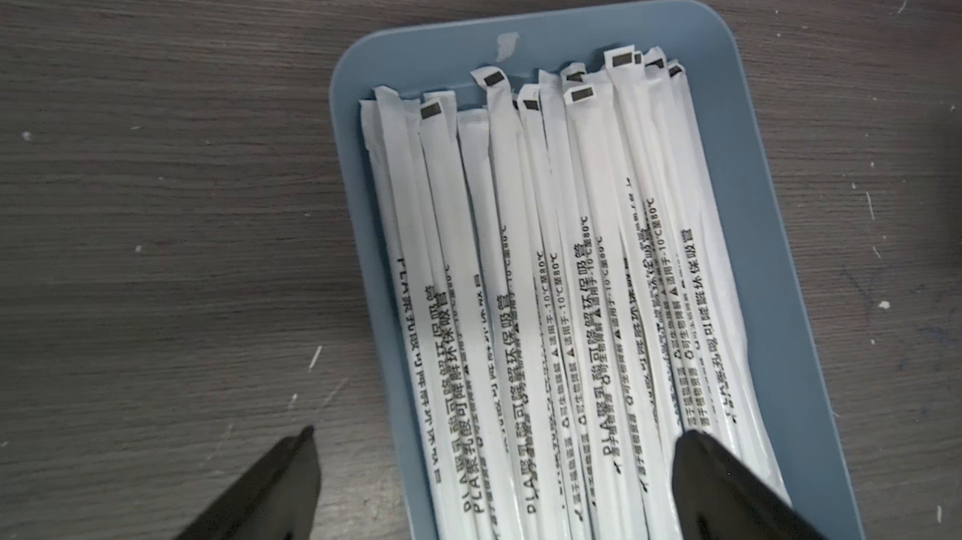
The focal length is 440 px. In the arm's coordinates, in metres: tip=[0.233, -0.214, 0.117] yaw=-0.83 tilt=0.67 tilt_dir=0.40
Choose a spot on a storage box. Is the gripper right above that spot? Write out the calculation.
Storage box: at (421, 58)
Where the gripper would land: (427, 381)
Gap right in the image: about -0.006 m
Gap up in the image: about 0.129 m
Image right, in the arm's axes = (cos(yaw), sin(yaw)) = (cos(-0.83), sin(-0.83)) = (0.675, -0.738)
Image up, in the arm's axes = (-sin(yaw), cos(yaw)) = (0.738, 0.675)
Move = gap right * image right + gap up * image up = -0.006 * (0.675, -0.738) + 0.129 * (0.738, 0.675) = (0.091, 0.092) m
Goal = tip + move = (0.233, -0.214) + (0.091, 0.092) = (0.324, -0.122) m
Length of the move = sqrt(0.091^2 + 0.092^2) = 0.129 m
Lined up (within 0.02 m)? 0.129 >= 0.02, so no
